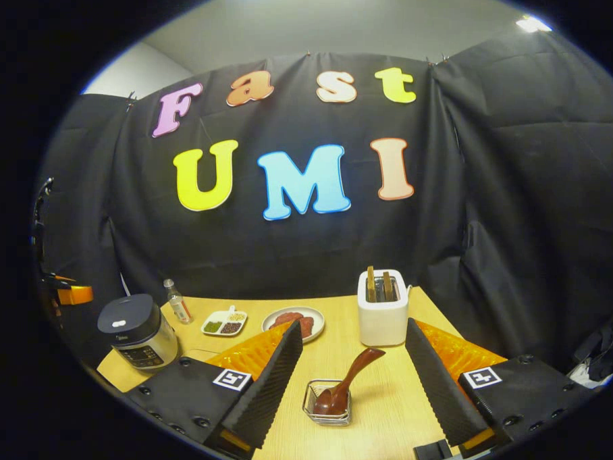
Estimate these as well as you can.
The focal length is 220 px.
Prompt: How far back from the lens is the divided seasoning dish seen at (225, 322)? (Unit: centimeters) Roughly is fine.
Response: 67

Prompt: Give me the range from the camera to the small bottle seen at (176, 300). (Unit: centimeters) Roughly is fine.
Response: 65

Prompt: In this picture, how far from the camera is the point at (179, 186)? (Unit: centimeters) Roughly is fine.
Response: 87

